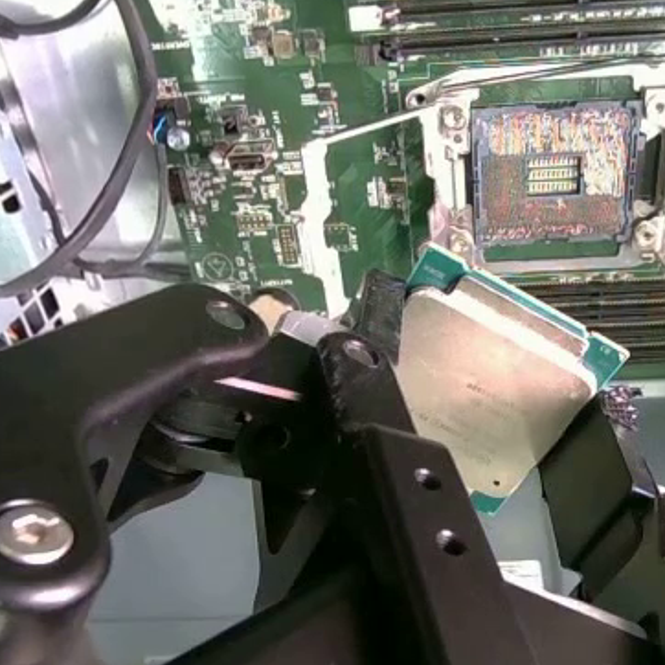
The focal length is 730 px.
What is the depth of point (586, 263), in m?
0.28
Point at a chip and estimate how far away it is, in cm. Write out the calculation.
Pixel: (553, 166)
Edges: (475, 175), (637, 169)
Size in the image = sqrt((637 - 475)^2 + (175 - 169)^2) = 162 px
Real size: about 5.8 cm
Depth = focal length * real size / size in the image = 730 * 5.8 / 162 = 26.1 cm
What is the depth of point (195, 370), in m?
0.10
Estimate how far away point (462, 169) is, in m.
0.26
